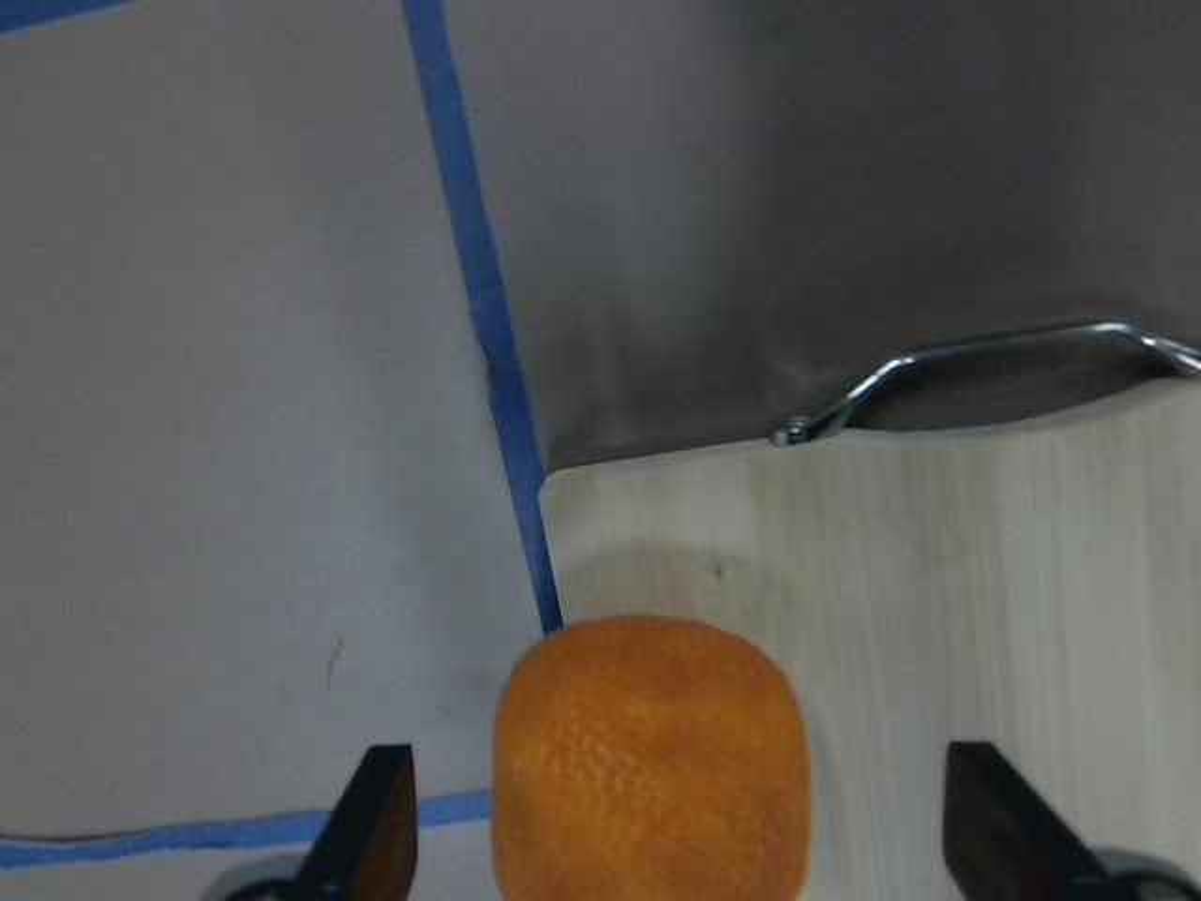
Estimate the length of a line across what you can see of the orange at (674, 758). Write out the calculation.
True size ~ 6.3 cm
Opposite edges: (494, 758), (807, 758)
Size in pixels = 807 - 494 = 313 px
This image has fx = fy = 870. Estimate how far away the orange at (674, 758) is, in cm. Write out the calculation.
Distance from the camera = focal length * true size / size in pixels = 870 * 6.3 / 313 = 17.5 cm
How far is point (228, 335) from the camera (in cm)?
21.5
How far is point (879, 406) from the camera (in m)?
0.203
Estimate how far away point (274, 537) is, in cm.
22.7
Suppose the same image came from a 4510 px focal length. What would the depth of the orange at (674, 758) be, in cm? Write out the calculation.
Distance from the camera = focal length * true size / size in pixels = 4510 * 6.3 / 313 = 90.8 cm
